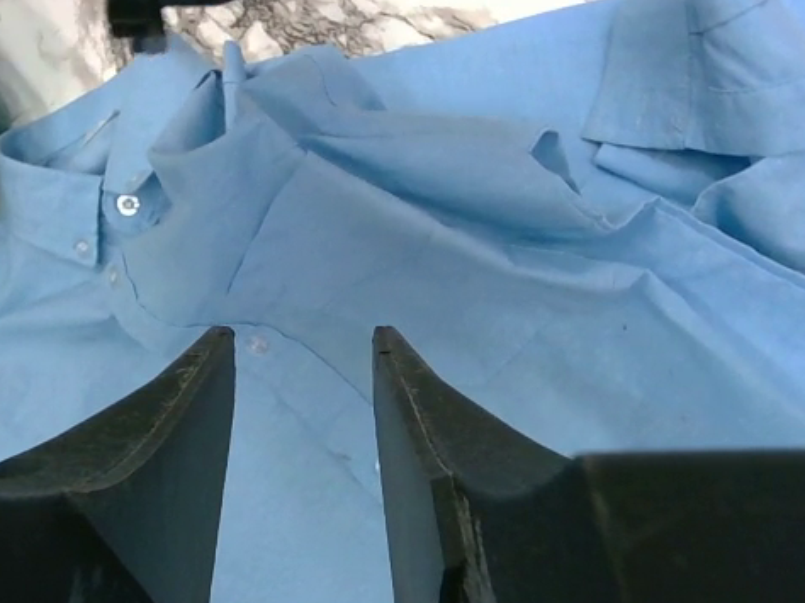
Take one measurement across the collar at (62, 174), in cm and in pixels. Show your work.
Actual span ≈ 11.5 cm
Edge pixels: (23, 240), (127, 67)
Span in pixels = √((127 - 23)² + (240 - 67)²) = 202 px
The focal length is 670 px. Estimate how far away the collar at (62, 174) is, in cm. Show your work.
Depth = focal length × actual span / span in pixels = 670 × 11.5 / 202 = 38.1 cm
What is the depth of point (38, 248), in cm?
37.7
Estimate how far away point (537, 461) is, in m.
0.074
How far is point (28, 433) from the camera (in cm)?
35.4
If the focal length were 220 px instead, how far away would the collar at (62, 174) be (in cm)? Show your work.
Depth = focal length × actual span / span in pixels = 220 × 11.5 / 202 = 12.5 cm
